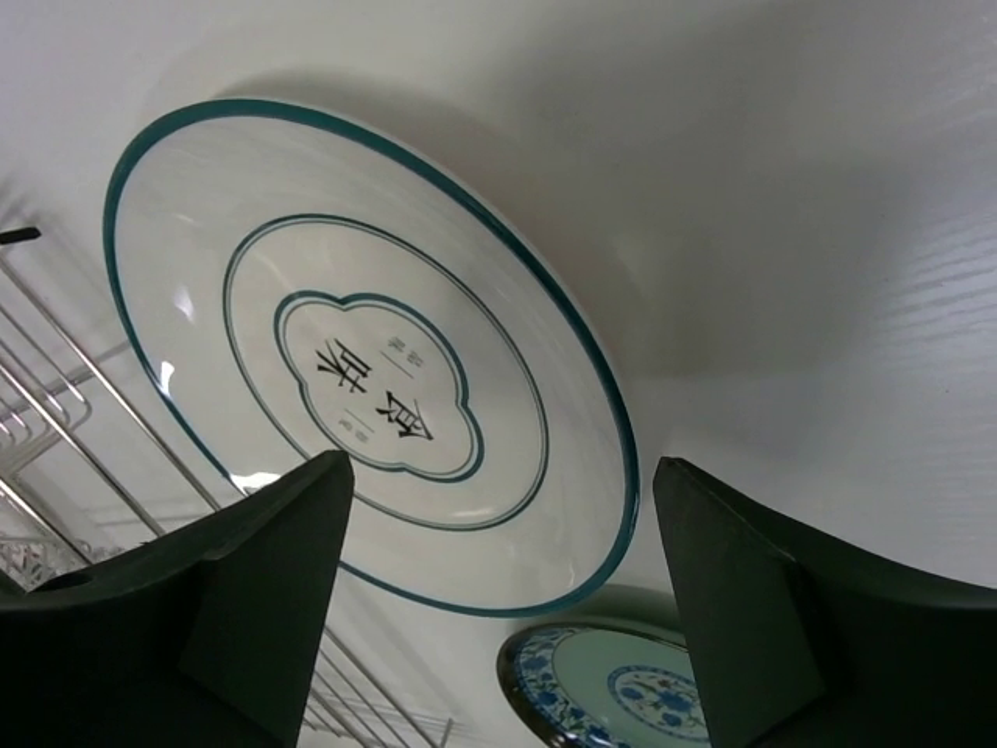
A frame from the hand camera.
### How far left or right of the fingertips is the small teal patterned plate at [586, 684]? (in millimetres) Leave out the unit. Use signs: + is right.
38

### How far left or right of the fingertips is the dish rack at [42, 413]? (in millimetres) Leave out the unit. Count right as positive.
-287

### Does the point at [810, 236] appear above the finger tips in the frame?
yes

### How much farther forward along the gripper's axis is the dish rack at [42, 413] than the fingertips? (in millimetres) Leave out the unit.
154

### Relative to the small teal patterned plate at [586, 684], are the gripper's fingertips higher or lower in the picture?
higher

